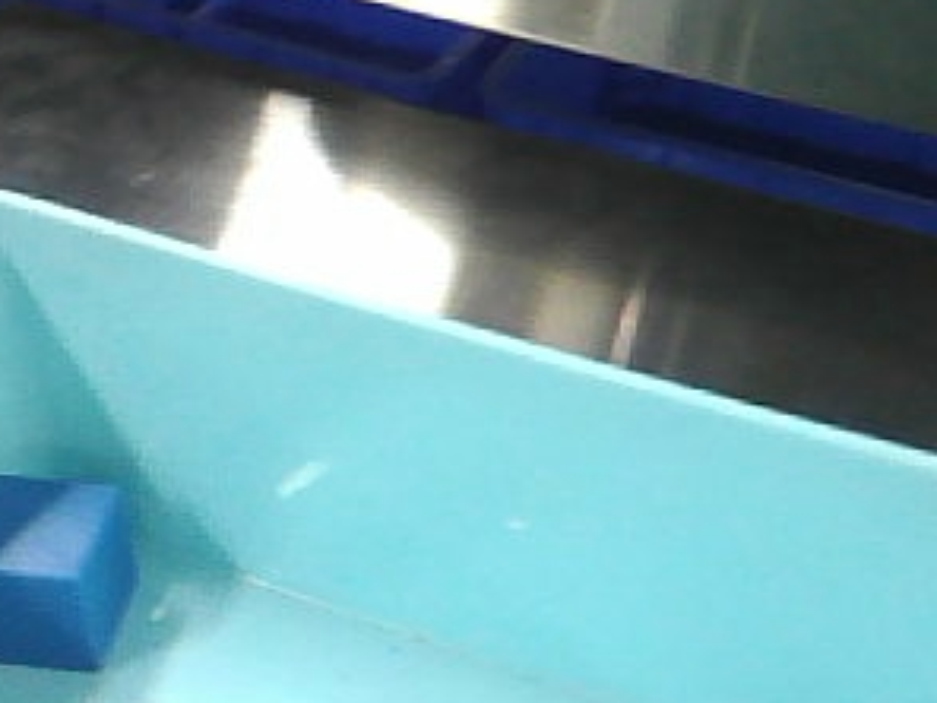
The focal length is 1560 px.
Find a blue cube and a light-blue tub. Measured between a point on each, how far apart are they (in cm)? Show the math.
Blue cube: at (45, 571), depth ≈ 38.0 cm
Light-blue tub: at (489, 600), depth ≈ 39.7 cm
Difference across the image ≈ 10.8 cm
Depth difference = 39.7 − 38.0 = 1.7 cm
Total distance = √(difference across the image² + depth difference²) = √(10.8² + 1.7²) = 10.9 cm
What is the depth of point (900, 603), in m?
0.345
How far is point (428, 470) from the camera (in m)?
0.377
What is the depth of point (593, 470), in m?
0.356
